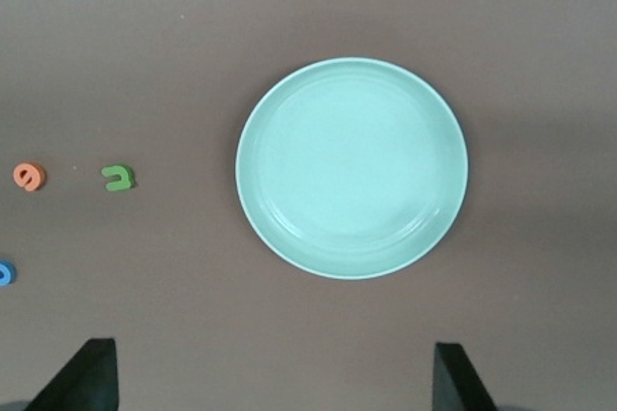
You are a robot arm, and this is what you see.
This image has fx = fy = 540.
How much more must the gripper move forward for its fingers to be level with the blue plate @ column 350, row 169? Use a full sentence. Along the tool axis, the blue plate @ column 350, row 169 sits beyond the tool tip by 32.0 cm.
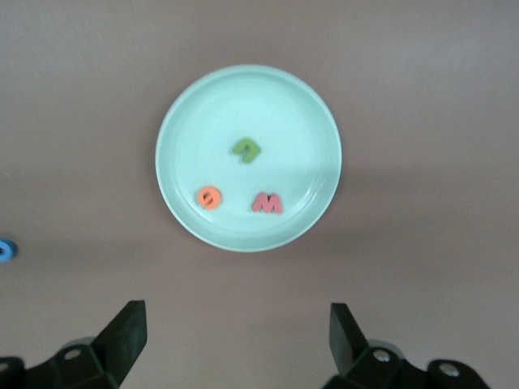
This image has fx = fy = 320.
How much more must the gripper move forward for its fingers to be level with the blue plate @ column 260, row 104? Use a full sentence. Along the tool axis, the blue plate sits beyond the tool tip by 18.6 cm.
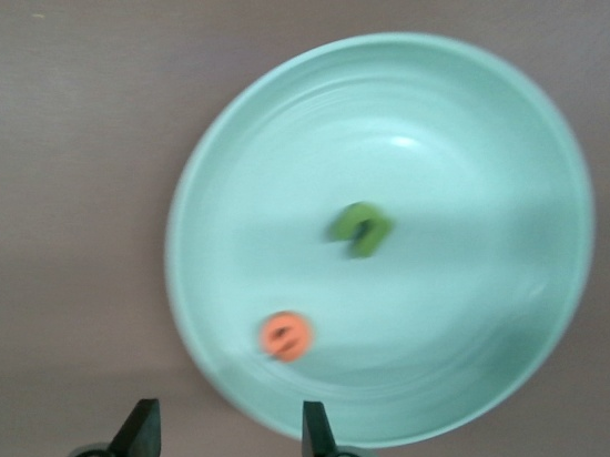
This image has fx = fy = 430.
How much more must the gripper move forward for its fingers to be level with the green plate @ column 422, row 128? Use a full sentence. Along the tool axis, the green plate sits beyond the tool tip by 5.3 cm.
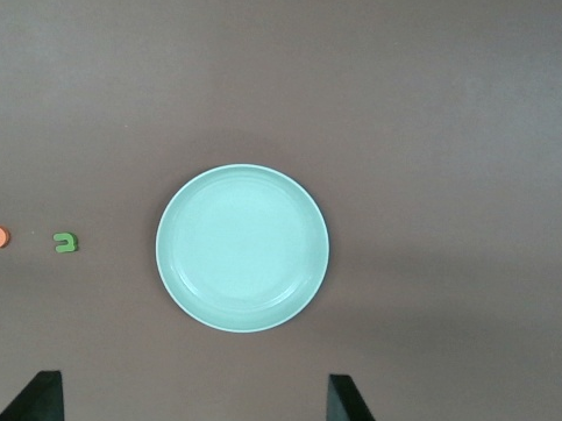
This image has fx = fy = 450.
How much more must the gripper move forward for its fingers to be level with the blue plate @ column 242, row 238? Use a full sentence. Along the tool axis, the blue plate sits beyond the tool tip by 37.0 cm.
